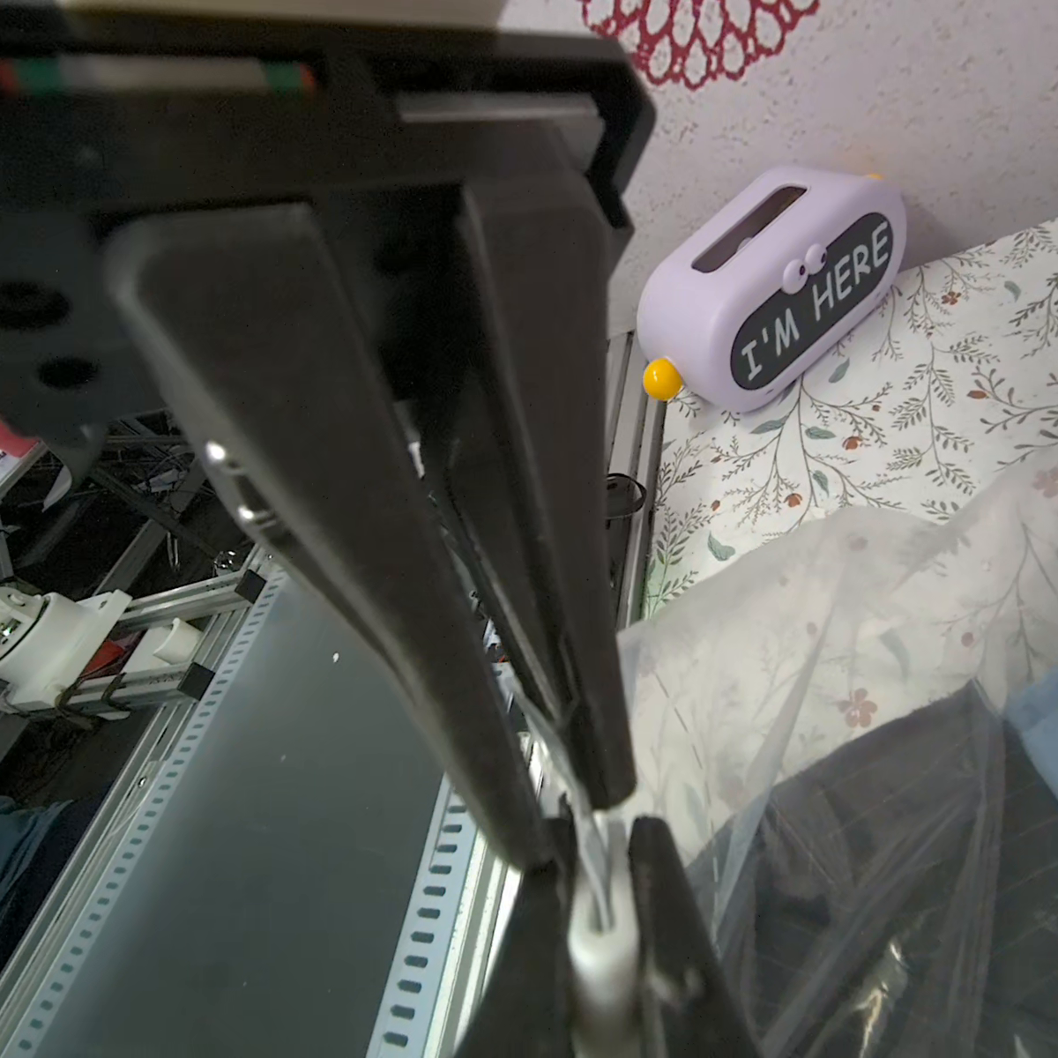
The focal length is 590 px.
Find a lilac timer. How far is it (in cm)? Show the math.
Position in the image: (778, 277)
Opposite edges: (709, 220), (825, 351)
Size in pixels = sqrt((825 - 709)**2 + (351 - 220)**2) = 175 px
Actual size ~ 13.4 cm
Distance from the camera = focal length * actual size / size in pixels = 590 * 13.4 / 175 = 45.2 cm
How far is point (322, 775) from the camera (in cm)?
47.5
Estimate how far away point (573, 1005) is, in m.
0.068
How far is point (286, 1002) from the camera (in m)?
0.372
